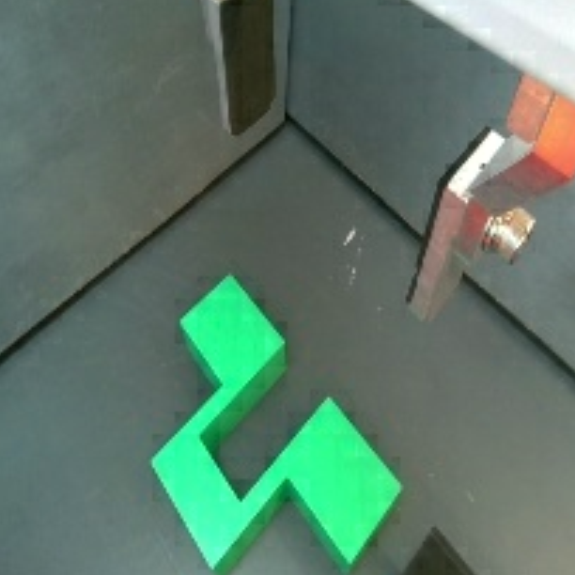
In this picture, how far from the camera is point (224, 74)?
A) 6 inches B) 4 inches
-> A
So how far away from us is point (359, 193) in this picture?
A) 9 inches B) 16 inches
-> B
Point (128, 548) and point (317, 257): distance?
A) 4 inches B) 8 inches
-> B
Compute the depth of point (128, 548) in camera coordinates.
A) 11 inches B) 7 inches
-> A
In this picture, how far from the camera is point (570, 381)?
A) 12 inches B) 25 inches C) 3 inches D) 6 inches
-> A
